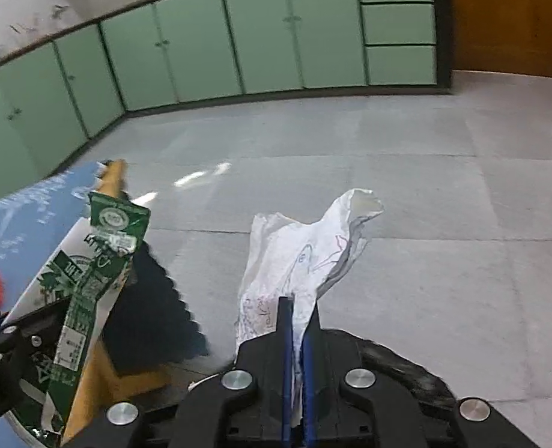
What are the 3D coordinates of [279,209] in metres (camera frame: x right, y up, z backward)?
(0.010, 0.046, -1.200)

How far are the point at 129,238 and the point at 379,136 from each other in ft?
4.768

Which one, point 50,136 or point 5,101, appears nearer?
point 5,101

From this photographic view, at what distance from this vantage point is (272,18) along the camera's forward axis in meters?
1.716

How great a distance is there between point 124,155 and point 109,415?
1.990 m

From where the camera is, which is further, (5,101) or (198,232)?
(5,101)

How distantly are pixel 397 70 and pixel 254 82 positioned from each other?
80.2cm

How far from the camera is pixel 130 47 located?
79.82 inches

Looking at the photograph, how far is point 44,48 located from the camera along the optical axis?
62.44 inches

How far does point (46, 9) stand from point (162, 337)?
260.3 centimetres

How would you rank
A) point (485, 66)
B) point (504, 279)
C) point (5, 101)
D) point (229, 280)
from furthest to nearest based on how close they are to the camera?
point (485, 66) → point (5, 101) → point (229, 280) → point (504, 279)

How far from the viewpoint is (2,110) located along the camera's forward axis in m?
1.398

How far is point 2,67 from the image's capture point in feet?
4.417

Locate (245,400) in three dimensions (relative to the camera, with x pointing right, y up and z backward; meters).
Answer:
(-0.007, -0.038, -0.073)

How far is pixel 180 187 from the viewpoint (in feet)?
4.740

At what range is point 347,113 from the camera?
1.721m

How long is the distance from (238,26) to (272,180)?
40.70 inches

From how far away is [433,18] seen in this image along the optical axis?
1486 mm

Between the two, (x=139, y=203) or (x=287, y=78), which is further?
(x=287, y=78)

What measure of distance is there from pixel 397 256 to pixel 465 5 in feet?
6.199

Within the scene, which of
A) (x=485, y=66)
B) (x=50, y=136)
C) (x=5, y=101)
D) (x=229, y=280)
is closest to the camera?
(x=229, y=280)

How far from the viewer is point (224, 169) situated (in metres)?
1.486

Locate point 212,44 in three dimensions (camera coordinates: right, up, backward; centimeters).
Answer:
(-36.9, 101.3, -189.8)
